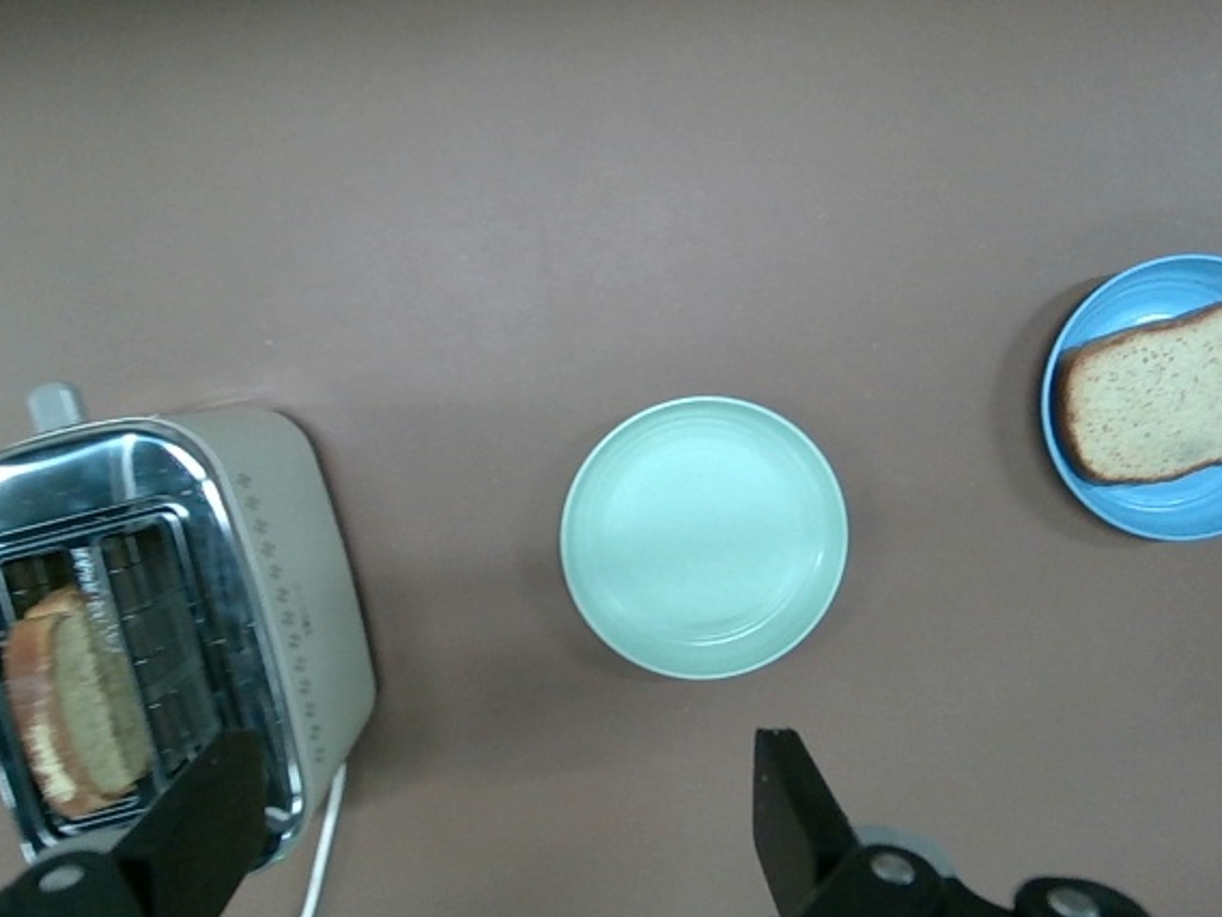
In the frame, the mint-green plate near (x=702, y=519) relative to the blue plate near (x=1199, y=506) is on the left.
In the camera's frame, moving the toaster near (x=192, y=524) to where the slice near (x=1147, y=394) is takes 58.9 cm to the right, 7.2 cm up and 15.2 cm forward.
